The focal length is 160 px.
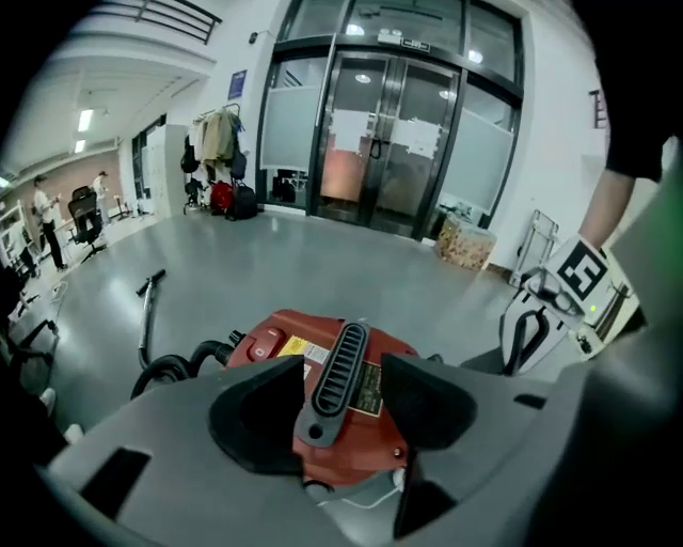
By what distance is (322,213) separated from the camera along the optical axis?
2322mm

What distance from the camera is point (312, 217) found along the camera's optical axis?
2.313 metres

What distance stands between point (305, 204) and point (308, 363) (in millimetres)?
2432

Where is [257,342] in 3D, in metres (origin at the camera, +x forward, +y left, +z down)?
(0.185, 0.114, 0.088)

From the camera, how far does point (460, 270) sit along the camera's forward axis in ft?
5.216

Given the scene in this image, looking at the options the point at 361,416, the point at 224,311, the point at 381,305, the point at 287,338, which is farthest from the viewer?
the point at 381,305

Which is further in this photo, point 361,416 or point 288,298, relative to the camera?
point 288,298

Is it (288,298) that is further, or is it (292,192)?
(292,192)

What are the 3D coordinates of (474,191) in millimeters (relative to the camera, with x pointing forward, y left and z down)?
(1639, -1696, -1089)

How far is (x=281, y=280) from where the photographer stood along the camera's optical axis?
3.223 feet

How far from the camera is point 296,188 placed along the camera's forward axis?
2.222 meters

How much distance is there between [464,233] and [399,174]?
1096 mm

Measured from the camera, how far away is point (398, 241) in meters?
1.995

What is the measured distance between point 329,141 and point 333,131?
140 mm

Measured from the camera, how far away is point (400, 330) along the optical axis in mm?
796

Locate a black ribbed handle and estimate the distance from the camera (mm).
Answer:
[333, 374], 136 mm

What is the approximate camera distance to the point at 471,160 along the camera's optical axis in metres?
1.481

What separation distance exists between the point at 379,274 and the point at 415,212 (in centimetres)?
136.7
